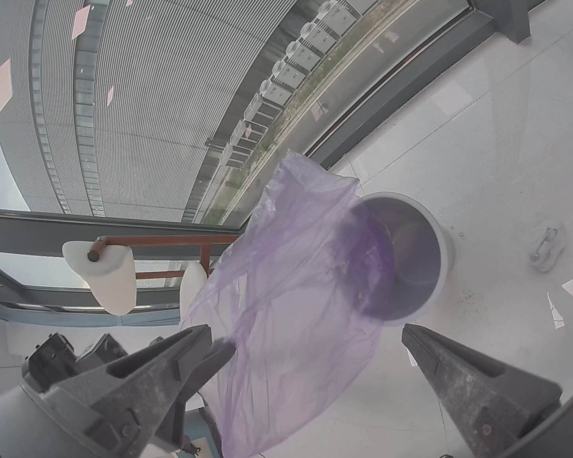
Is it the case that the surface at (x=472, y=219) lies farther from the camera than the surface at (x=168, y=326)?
no
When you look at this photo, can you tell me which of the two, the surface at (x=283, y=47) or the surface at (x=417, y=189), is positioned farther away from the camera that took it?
the surface at (x=417, y=189)
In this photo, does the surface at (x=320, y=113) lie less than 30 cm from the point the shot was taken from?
no
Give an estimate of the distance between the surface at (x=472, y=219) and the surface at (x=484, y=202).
4.8 cm or so.
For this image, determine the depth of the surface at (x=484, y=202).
I'd estimate 33.3 cm.
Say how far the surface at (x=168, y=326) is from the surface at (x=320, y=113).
About 320.1 cm apart.
